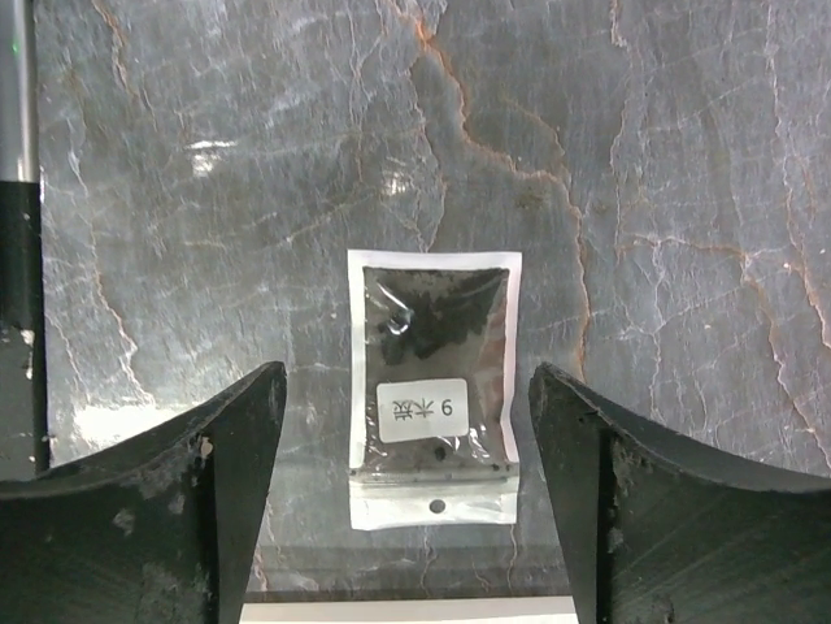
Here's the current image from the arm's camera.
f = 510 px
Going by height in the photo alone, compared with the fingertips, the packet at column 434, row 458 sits lower.
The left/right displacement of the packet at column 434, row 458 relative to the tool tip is 0.9 cm right.
